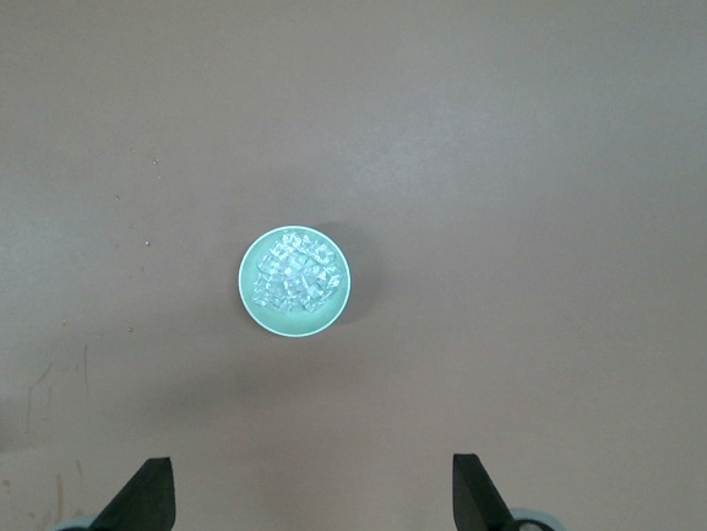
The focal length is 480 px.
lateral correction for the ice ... left
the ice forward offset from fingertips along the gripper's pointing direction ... 43.5 cm
